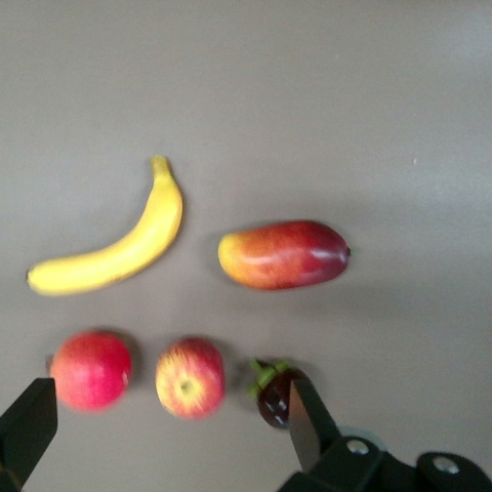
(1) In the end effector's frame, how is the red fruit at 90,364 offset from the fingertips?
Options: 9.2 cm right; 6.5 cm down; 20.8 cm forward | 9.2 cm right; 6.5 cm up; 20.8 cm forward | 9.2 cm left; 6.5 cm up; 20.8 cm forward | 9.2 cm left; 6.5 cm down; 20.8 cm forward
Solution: 9.2 cm left; 6.5 cm down; 20.8 cm forward
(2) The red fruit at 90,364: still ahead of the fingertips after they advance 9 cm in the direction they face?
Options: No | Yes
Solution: Yes
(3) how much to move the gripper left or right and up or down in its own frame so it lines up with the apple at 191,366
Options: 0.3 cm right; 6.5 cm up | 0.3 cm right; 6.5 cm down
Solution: 0.3 cm right; 6.5 cm down
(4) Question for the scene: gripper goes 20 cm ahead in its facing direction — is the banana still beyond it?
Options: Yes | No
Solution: Yes
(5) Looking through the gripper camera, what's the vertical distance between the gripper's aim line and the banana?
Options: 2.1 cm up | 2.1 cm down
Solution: 2.1 cm up
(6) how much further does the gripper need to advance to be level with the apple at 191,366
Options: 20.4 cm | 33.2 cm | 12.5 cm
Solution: 20.4 cm
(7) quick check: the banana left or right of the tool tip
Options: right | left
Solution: left
